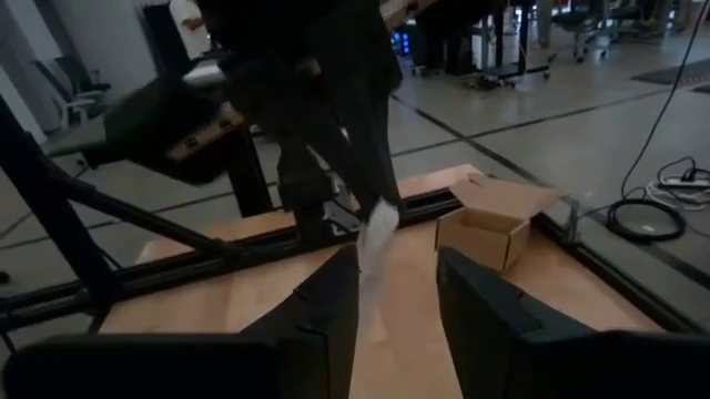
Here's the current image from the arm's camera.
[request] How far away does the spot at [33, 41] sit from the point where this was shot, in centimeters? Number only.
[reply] 389.1
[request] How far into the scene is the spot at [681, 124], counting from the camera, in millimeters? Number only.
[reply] 2479
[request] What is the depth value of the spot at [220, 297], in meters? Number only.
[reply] 0.571
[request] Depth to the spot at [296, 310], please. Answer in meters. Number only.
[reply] 0.066
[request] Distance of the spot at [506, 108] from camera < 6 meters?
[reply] yep
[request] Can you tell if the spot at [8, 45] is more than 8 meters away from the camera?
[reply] nope
